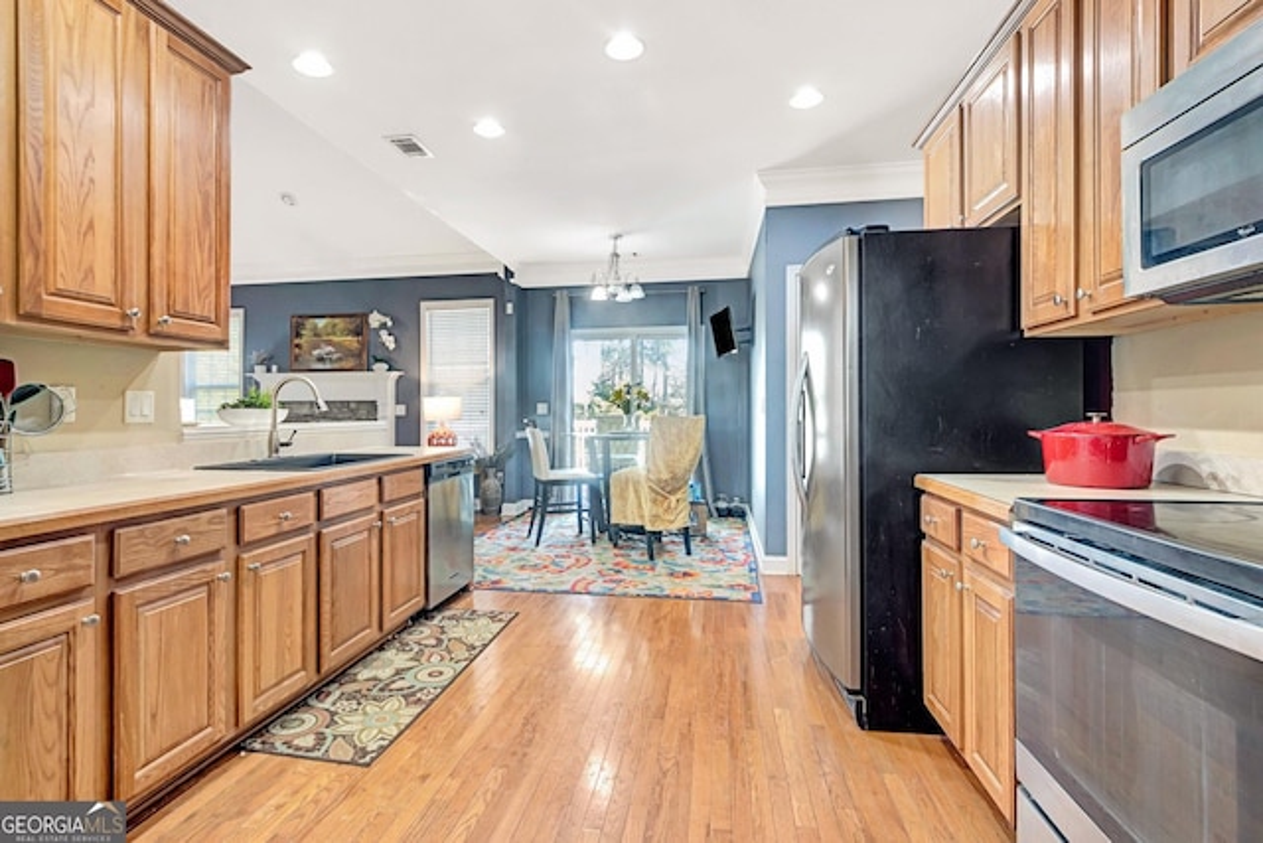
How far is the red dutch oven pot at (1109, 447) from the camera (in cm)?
166.8
